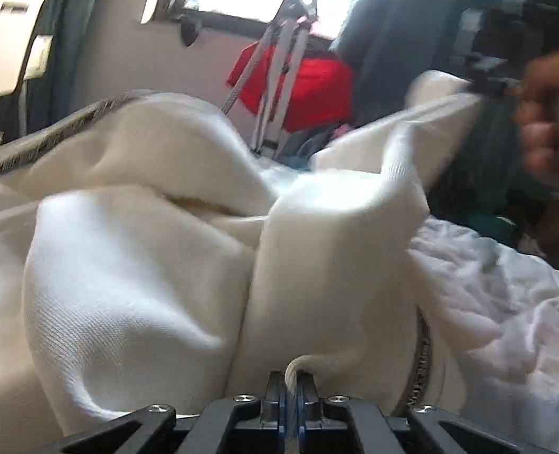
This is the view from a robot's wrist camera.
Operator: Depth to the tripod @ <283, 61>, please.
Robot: Somewhere near 0.97 meters.
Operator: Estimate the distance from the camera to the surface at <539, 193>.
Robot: 1.53 meters or so.
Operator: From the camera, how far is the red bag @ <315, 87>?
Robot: 1.18 meters.
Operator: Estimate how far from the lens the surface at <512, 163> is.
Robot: That's 1.49 meters.
